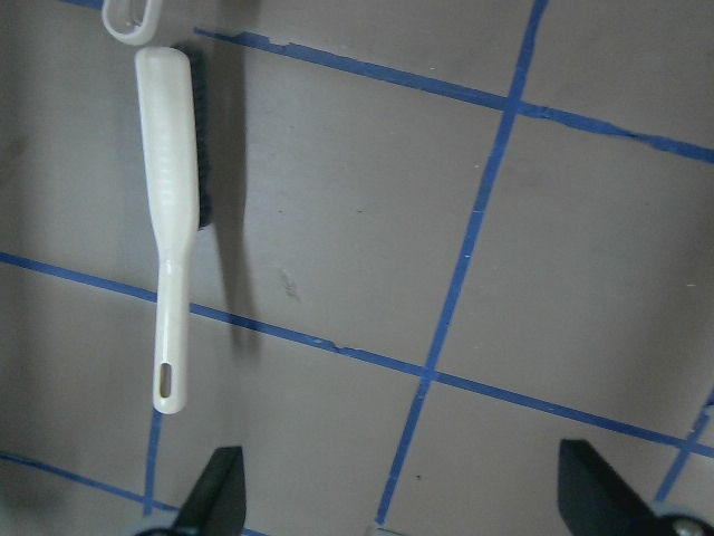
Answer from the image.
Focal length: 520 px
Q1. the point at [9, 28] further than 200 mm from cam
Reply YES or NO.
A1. YES

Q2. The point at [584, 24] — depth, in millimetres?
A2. 342 mm

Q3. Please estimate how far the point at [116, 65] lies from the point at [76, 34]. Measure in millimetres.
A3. 41 mm

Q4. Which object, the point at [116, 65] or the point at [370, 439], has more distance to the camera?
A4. The point at [370, 439]

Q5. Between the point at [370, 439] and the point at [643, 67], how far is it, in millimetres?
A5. 377 mm

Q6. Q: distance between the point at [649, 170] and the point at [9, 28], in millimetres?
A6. 516 mm

